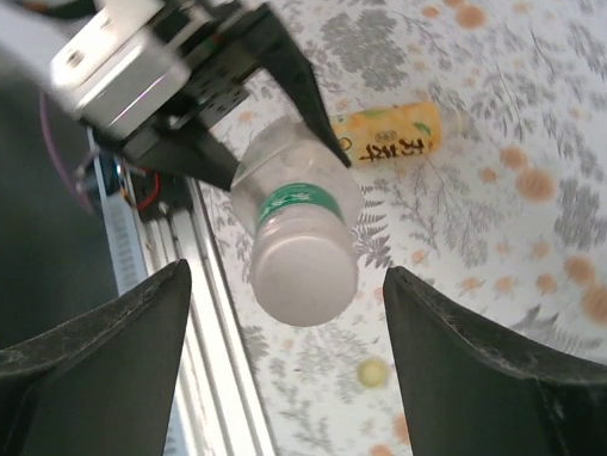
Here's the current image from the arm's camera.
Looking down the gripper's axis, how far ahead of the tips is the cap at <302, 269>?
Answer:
15 mm
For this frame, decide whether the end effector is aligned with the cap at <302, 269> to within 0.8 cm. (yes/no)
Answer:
No
